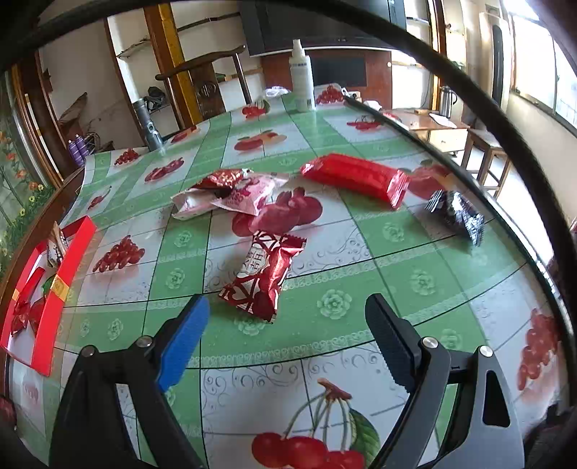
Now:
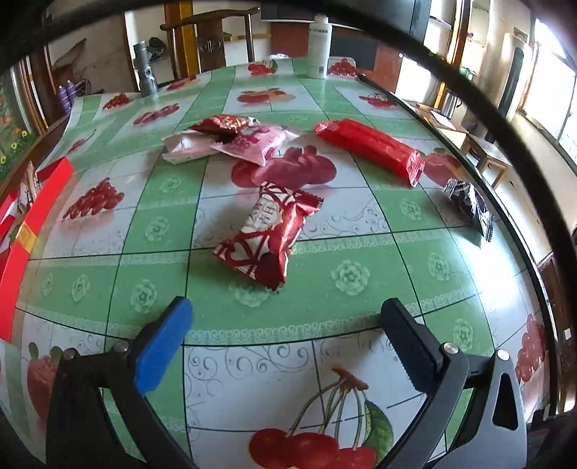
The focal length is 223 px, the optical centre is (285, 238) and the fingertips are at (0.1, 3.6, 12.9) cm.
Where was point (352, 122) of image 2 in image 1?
[336, 155]
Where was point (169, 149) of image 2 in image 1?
[178, 207]
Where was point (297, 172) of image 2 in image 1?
[288, 216]
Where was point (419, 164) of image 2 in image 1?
[402, 184]
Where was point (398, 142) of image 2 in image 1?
[381, 166]
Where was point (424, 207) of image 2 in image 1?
[407, 227]
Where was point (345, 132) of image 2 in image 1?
[328, 168]
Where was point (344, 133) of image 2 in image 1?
[327, 170]
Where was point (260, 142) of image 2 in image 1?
[251, 194]
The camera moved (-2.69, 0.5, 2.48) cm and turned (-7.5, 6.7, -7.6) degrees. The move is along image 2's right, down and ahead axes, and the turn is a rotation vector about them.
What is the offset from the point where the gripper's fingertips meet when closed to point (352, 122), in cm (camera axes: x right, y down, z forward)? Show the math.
Match in image 1: (336, 155)
Lens distortion: too large to triangulate
Estimated depth ≈ 20.8 cm
Right of the camera ≈ 7.1 cm
Down from the camera ≈ -12.5 cm
From the fingertips = (right, down, depth) − fingertips = (7.1, -12.5, 20.8) − (0.1, 3.6, 12.9) = (7.0, -16.1, 7.9) cm
Between the fingers? no
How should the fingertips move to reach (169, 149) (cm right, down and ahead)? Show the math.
Match in image 1: (178, 207)
Lens distortion: too large to triangulate
Estimated depth ≈ 17.9 cm
Right of the camera ≈ -11.1 cm
Down from the camera ≈ -8.5 cm
From the fingertips = (right, down, depth) − fingertips = (-11.1, -8.5, 17.9) − (0.1, 3.6, 12.9) = (-11.2, -12.1, 5.0) cm
Between the fingers? no
